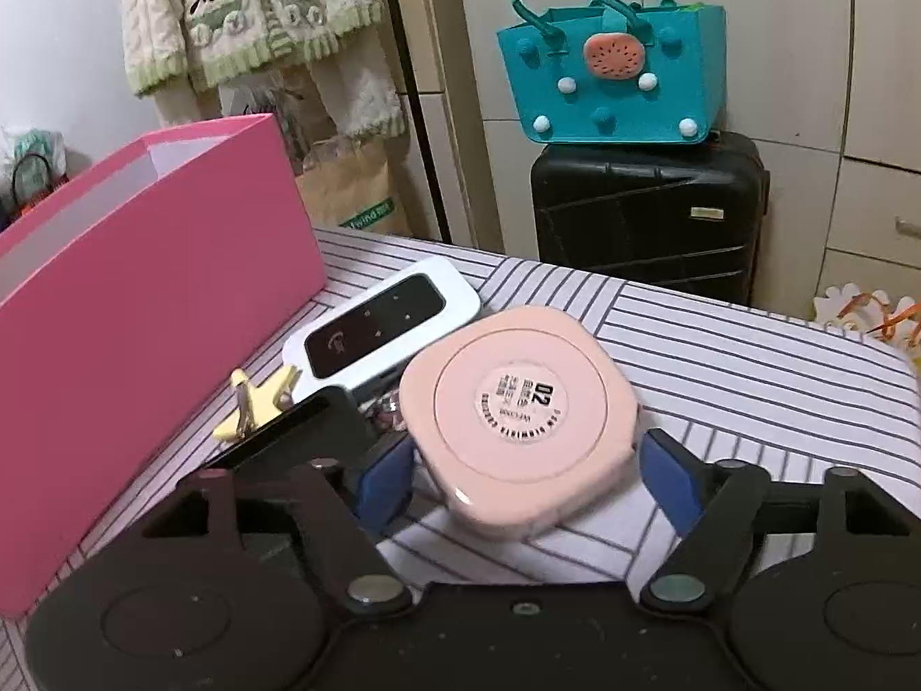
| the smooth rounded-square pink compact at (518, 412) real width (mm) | 70 |
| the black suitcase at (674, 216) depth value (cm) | 70.9 |
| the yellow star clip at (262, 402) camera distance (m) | 0.207 |
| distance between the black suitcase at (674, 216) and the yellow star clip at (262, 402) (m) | 0.635 |
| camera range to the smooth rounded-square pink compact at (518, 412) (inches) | 6.3 |
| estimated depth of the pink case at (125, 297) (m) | 0.176 |
